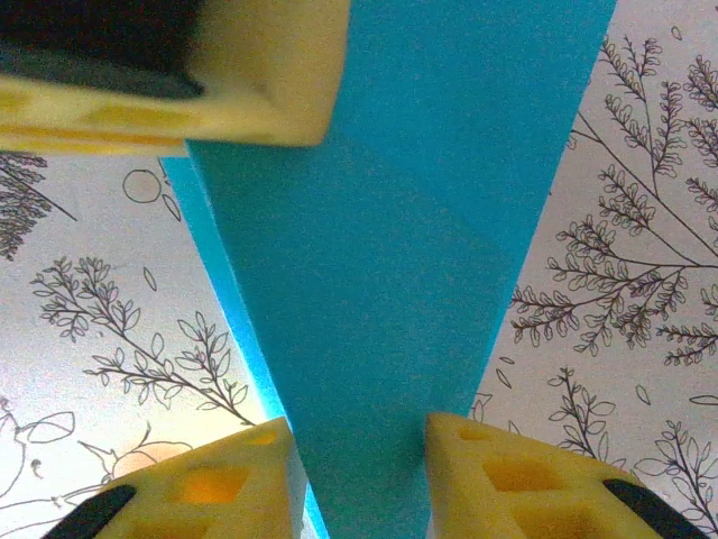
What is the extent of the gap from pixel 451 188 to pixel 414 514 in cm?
7.1

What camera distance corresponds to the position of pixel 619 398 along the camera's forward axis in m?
0.110

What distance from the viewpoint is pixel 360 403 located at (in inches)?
3.19

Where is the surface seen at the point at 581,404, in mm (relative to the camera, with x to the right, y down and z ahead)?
(55, 34, 109)

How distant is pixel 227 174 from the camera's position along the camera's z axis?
5.5cm

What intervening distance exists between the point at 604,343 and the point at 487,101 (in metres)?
0.067

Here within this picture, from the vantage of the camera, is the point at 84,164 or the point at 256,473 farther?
the point at 84,164

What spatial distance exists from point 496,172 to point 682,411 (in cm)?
8.0

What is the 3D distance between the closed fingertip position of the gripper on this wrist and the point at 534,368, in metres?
0.045

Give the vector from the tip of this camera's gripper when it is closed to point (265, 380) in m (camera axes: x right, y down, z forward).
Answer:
(-0.023, -0.010, 0.007)

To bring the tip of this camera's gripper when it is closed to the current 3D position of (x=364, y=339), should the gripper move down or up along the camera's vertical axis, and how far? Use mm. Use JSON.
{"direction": "up", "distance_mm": 23}

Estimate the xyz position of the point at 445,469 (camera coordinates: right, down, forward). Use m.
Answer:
(0.014, 0.034, 0.074)

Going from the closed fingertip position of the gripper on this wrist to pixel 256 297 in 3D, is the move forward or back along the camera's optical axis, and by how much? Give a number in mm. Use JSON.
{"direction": "back", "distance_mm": 31}

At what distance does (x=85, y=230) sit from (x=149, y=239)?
1.4 centimetres

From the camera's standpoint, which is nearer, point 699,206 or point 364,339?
point 364,339

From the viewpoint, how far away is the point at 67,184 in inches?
3.88

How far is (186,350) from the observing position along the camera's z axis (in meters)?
0.099

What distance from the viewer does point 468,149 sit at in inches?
3.57

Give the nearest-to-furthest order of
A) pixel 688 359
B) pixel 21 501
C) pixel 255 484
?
pixel 255 484 < pixel 21 501 < pixel 688 359

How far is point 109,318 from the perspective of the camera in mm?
98

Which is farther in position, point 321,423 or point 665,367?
point 665,367

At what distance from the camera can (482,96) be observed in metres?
0.090

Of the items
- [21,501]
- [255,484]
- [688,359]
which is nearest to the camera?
[255,484]

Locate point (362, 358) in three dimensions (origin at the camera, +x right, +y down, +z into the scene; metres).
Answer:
(0.000, 0.016, 0.079)

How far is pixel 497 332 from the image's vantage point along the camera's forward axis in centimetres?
10.6

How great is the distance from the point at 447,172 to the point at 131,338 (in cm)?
7.8

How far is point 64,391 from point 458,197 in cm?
9.5
